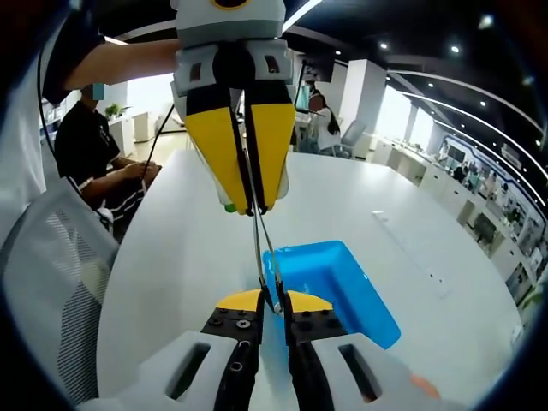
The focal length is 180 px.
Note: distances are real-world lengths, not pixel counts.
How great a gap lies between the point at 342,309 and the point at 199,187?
39.7 centimetres

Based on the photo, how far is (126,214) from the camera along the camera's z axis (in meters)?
0.604

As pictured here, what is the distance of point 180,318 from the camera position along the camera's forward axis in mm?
168

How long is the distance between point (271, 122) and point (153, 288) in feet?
0.807

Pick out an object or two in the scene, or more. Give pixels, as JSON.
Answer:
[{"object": "tweezers", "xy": [258, 251]}]

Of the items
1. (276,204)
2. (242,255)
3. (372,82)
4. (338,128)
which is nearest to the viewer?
(242,255)

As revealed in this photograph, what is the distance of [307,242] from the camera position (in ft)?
1.044

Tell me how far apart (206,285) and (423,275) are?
1.350ft

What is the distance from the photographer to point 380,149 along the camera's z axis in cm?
268.6

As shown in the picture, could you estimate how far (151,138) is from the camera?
307.8cm

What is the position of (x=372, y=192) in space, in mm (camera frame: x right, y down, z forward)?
(339, -61, 568)

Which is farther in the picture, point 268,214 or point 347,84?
point 347,84

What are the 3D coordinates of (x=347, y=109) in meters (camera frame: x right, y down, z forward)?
(1.644, -2.319, 3.490)

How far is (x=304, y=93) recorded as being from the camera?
1575 mm

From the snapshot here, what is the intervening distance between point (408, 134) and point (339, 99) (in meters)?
2.403

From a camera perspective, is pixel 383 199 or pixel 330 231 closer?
pixel 330 231

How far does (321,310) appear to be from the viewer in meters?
0.081

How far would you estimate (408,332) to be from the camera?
0.563ft
